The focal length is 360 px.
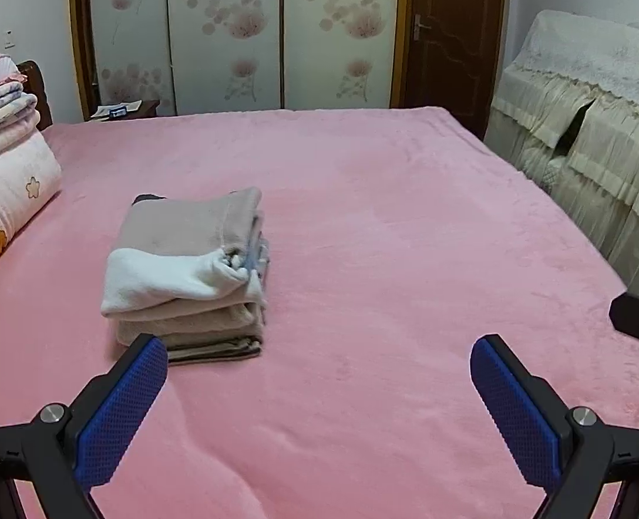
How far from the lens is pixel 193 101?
207.6 centimetres

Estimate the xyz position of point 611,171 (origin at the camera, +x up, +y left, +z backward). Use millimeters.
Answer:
(301, -1079, -979)

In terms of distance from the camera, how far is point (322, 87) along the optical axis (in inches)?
81.61

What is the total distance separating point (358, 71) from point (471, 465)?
2.17 metres

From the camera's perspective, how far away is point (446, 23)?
2.31m

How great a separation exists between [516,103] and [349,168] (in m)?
1.25

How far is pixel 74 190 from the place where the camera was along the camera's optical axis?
94.0cm

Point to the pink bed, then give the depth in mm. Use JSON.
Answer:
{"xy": [405, 248], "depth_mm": 730}

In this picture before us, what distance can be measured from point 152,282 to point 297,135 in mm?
979

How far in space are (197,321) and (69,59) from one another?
7.591 feet

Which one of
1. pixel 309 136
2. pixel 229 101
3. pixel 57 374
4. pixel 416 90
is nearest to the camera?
pixel 57 374

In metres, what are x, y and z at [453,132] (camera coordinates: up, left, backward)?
(0.501, -0.540, -1.310)

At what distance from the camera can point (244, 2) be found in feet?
5.54

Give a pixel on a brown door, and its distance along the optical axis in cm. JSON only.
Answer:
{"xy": [454, 13], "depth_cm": 224.8}

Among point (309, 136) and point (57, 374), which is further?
point (309, 136)

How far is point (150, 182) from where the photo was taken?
3.239 feet

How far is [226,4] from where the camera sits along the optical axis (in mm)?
1689

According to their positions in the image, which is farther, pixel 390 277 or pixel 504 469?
pixel 390 277

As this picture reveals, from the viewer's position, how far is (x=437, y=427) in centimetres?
42.7
